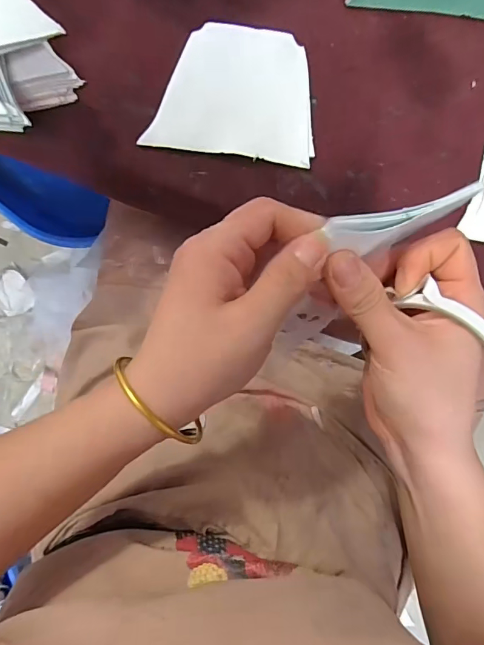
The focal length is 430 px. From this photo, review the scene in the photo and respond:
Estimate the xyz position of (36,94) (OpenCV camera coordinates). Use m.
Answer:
(-0.140, -0.155, 0.290)

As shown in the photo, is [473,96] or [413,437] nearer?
[413,437]

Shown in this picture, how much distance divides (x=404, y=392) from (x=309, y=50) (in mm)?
262

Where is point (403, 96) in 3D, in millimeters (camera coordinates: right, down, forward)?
(123, -172, 324)

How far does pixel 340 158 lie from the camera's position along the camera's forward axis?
1.067 ft

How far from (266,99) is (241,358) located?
223mm

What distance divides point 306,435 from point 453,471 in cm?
17.0

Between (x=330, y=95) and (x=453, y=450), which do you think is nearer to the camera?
(x=453, y=450)

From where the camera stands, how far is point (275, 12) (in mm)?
311

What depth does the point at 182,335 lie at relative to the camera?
0.615ft

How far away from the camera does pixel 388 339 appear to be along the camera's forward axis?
0.210 metres

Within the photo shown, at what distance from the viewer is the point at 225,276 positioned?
0.189 metres

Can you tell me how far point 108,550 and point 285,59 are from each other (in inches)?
13.90

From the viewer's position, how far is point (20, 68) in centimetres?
27.4

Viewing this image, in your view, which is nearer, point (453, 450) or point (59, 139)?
point (453, 450)

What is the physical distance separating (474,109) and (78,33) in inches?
11.73

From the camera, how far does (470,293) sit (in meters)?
0.210

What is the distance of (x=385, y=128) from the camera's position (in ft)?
1.067

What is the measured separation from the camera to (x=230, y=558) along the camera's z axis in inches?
9.23

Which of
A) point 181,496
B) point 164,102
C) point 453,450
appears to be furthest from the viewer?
point 164,102

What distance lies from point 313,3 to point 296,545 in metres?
0.382

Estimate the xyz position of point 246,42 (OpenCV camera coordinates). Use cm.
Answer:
(0.3, -20.4, 31.1)

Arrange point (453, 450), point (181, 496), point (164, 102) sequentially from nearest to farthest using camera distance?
point (453, 450) < point (181, 496) < point (164, 102)
